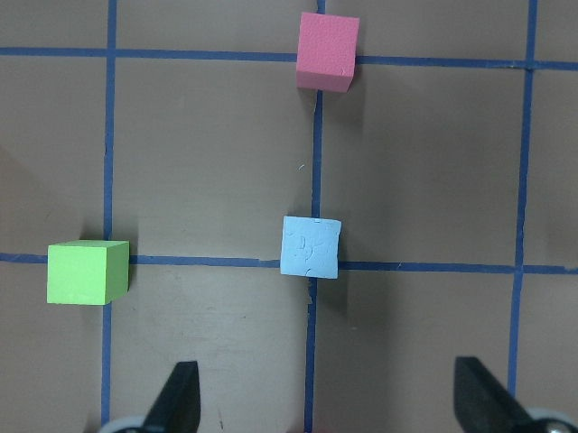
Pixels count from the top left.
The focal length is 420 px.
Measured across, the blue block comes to 57mm.
